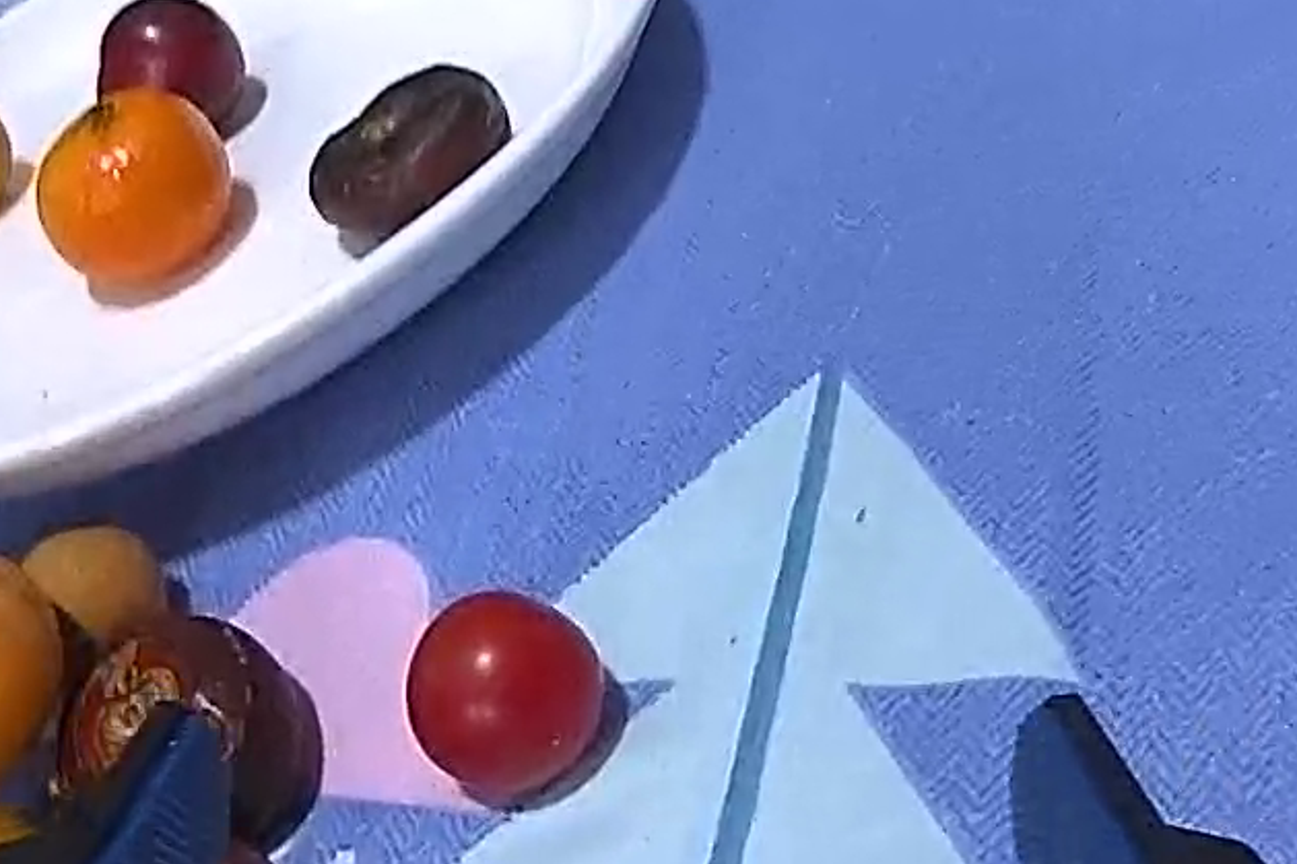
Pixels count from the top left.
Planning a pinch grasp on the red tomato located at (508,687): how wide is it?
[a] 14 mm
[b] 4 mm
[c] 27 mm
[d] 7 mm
c
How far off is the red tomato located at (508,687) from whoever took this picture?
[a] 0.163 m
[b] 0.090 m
a
